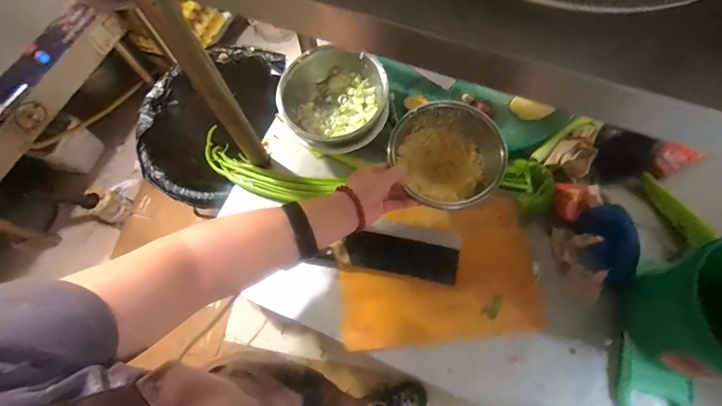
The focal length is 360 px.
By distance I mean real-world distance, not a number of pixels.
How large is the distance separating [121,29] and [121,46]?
0.072 metres

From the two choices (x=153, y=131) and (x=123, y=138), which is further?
(x=123, y=138)

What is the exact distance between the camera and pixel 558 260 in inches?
24.58

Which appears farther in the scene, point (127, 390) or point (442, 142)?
point (442, 142)

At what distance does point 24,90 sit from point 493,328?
1.508m

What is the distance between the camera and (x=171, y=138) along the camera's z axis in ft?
3.605

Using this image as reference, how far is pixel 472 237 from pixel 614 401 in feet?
1.073

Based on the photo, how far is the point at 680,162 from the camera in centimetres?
66.3

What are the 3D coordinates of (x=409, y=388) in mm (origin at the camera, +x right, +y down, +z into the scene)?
(167, 636, 1229)

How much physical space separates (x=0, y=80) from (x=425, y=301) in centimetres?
146.4

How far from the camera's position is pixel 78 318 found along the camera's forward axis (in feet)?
0.752

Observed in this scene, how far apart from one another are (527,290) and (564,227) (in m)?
0.134

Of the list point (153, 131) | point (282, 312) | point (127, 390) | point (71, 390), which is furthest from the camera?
point (282, 312)

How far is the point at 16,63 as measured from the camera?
1142mm

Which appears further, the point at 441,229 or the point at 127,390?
the point at 441,229

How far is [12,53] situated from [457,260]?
146.9cm

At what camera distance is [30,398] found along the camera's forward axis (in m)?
0.172

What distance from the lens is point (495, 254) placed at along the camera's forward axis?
620mm

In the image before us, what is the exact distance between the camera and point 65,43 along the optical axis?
120.8 cm

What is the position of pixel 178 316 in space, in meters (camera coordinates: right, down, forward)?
(-0.178, 0.111, 0.347)

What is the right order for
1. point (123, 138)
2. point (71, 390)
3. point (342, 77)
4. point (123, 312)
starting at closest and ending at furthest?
point (71, 390) → point (123, 312) → point (342, 77) → point (123, 138)

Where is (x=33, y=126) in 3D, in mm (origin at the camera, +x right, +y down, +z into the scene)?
(-1100, -256, 1201)

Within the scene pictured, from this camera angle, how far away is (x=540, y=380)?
1.881ft
